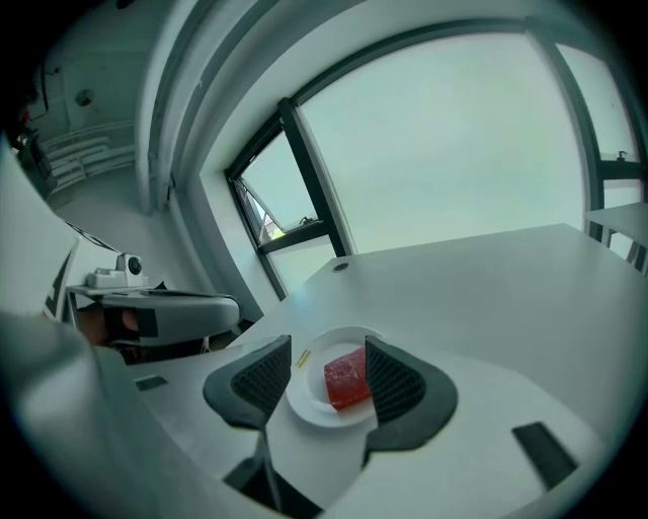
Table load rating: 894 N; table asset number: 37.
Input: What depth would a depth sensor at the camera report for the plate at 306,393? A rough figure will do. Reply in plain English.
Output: As far as I can tell, the plate at 306,393 is 0.16 m from the camera.
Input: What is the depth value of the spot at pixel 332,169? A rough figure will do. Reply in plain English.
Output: Along the camera's viewing axis, the spot at pixel 332,169 is 0.87 m out.
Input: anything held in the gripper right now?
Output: Nothing, the jaws are apart
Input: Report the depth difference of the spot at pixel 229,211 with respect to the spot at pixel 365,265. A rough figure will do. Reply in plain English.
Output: Measured from the camera, the spot at pixel 229,211 sits behind the spot at pixel 365,265 by 0.77 m.
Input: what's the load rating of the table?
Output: The table's load rating is 894 N.
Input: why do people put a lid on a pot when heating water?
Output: It traps heat and steam so the water boils faster.
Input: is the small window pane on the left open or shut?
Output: It's tilted open.
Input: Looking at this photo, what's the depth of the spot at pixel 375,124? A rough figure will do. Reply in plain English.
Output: The range from the camera to the spot at pixel 375,124 is 0.63 m.
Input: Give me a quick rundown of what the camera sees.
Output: A pair of dark gripper fingers points at a white table, with a round white plate holding a red item and a small yellow piece. Large frosted windows with dark frames are behind the table. A chair and a small white device with a round dark lens-like front are off to the left.
